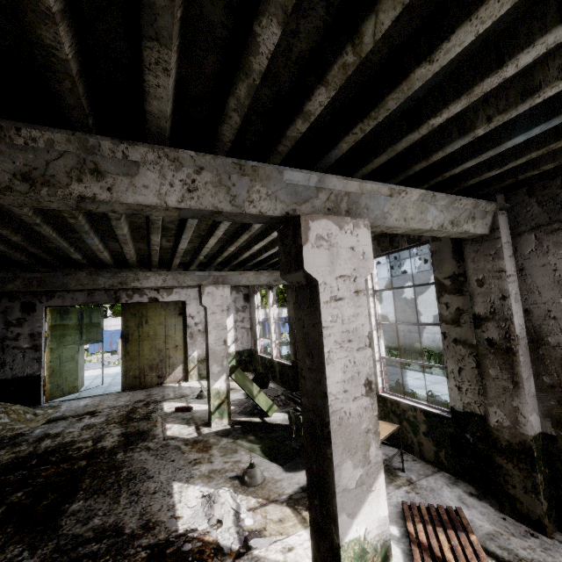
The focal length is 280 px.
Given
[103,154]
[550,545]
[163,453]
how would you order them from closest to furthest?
[103,154], [550,545], [163,453]

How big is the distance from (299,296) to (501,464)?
12.9 ft

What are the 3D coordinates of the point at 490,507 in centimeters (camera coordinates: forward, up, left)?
(408, -330, -304)

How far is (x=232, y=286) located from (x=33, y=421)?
8963 millimetres

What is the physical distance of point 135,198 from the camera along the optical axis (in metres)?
2.17

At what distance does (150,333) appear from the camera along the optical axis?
13203mm

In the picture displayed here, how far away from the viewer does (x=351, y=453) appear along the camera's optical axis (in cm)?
253

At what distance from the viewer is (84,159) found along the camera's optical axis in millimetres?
1985

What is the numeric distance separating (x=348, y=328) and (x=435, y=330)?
15.9m

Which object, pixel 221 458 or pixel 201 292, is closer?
pixel 221 458

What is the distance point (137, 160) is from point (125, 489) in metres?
5.88

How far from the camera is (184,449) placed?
6.56 metres

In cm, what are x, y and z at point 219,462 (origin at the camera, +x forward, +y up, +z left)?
(586, -378, 127)

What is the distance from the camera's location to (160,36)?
4.82 feet

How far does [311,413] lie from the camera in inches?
109

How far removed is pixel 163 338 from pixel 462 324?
12.4 metres

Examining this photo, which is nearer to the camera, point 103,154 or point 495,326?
point 103,154

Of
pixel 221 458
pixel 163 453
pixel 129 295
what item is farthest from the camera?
pixel 129 295

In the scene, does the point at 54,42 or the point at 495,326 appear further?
the point at 495,326

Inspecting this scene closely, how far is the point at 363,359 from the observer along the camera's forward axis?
271 centimetres

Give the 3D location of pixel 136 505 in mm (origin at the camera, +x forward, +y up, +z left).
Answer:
(4672, -3730, 2402)

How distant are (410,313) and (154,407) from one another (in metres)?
15.0

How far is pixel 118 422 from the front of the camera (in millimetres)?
8570
